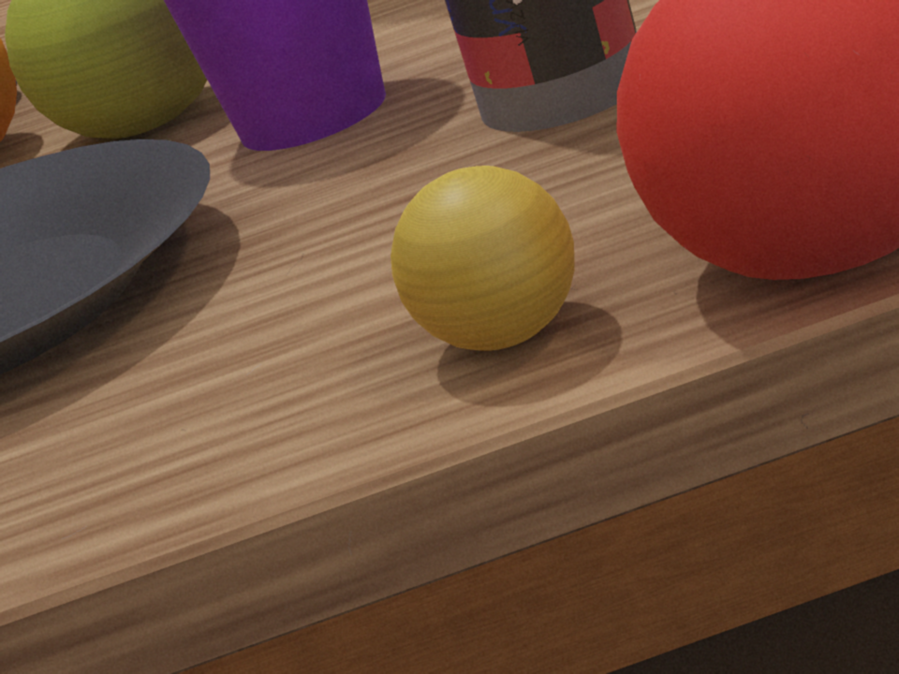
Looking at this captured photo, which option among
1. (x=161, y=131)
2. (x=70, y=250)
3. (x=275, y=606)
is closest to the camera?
(x=275, y=606)

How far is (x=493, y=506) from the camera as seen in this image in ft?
1.088

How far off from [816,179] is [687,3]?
48 millimetres

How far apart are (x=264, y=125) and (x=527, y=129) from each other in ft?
0.342

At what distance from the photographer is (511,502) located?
0.332 m

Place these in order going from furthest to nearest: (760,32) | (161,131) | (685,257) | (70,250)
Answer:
(161,131) > (70,250) > (685,257) > (760,32)

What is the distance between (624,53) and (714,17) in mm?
166

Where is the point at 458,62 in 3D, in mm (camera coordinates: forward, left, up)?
(565, -3, 102)

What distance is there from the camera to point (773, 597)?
1.396 meters

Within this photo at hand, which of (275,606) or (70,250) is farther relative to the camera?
(70,250)

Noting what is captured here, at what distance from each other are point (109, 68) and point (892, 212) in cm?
34.0

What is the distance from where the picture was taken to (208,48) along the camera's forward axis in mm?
522

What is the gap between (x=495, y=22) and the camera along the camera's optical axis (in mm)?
465

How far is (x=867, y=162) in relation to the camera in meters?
0.304

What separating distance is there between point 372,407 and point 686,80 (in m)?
0.105

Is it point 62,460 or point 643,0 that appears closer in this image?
point 62,460

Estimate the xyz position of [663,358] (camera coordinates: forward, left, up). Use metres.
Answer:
(0.334, -0.047, -0.005)

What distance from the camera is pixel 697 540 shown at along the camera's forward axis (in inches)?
53.37

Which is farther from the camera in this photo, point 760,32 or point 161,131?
point 161,131

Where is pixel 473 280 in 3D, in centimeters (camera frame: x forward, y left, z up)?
(33.5, -0.5, 1.2)

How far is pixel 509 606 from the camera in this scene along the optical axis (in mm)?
1352

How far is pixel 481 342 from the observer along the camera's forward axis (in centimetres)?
34.6

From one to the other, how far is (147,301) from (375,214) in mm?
73
